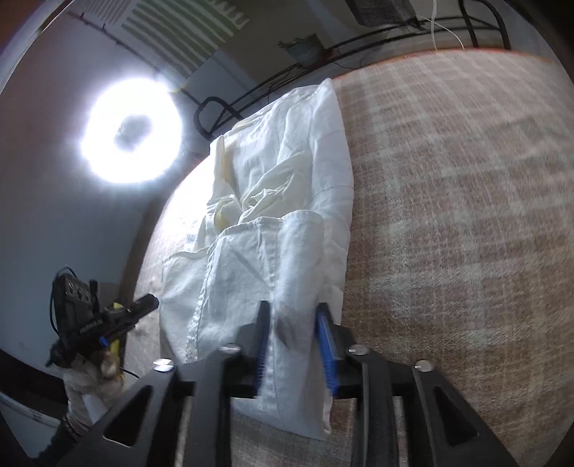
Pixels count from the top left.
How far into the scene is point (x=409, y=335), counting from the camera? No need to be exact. About 10 cm
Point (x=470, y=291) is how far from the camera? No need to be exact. About 9 cm
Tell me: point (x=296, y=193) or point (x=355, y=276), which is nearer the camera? Point (x=355, y=276)
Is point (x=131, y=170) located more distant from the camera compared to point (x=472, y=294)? Yes
